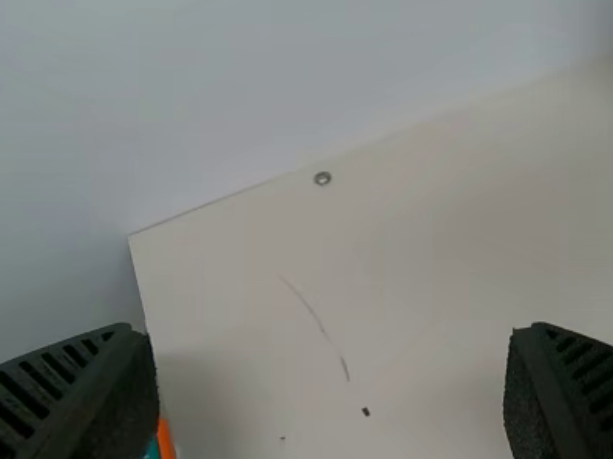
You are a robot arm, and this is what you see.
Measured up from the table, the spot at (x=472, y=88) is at 1.8cm.
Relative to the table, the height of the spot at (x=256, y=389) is 0.0cm.
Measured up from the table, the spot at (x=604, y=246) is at 0.0cm.
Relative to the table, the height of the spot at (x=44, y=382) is 30.3cm.
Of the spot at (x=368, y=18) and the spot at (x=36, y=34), the spot at (x=36, y=34) is higher.
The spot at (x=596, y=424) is 29.9cm above the table.
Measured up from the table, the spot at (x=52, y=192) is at 7.0cm.
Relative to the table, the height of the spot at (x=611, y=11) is 4.6cm.
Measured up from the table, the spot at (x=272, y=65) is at 10.7cm.
